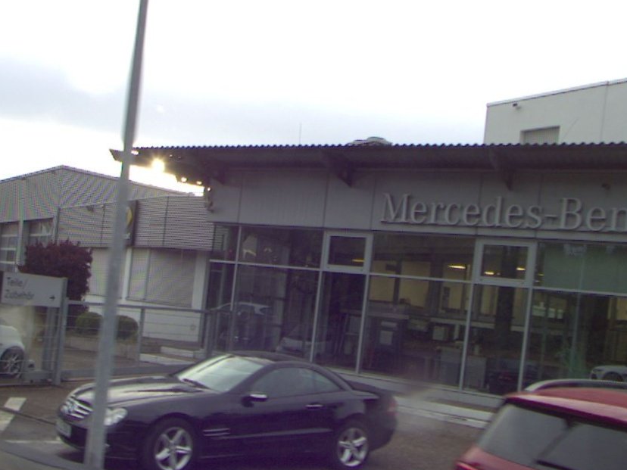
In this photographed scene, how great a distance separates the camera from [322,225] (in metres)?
18.0

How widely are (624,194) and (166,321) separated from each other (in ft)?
50.8

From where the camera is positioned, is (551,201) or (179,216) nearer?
(551,201)

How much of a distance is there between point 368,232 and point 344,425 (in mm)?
8623

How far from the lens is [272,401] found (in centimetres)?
864

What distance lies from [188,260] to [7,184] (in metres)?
19.5

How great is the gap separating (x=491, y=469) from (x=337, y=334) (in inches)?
780

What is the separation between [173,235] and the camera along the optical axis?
25.0m

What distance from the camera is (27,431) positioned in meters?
9.20

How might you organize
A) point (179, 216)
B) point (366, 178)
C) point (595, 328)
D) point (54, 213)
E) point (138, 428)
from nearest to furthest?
point (138, 428)
point (595, 328)
point (366, 178)
point (179, 216)
point (54, 213)

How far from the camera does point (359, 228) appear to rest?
17551 mm

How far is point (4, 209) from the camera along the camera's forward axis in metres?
39.7

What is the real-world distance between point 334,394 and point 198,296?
1632 cm

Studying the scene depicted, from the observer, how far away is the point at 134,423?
298 inches

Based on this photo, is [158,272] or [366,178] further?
[158,272]

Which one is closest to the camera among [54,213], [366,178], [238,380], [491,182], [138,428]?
[138,428]

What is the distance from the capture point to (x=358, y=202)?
17.6 m

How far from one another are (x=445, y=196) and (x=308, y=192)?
3.35 m

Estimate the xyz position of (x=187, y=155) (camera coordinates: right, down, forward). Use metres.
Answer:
(-3.01, -1.79, 17.79)

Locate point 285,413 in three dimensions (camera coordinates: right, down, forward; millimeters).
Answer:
(-345, 2026, 8682)

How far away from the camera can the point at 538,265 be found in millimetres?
15931

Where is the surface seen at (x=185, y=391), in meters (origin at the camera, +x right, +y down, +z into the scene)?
(-1.47, 1.72, 8.30)

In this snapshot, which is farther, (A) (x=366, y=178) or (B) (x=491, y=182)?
(A) (x=366, y=178)
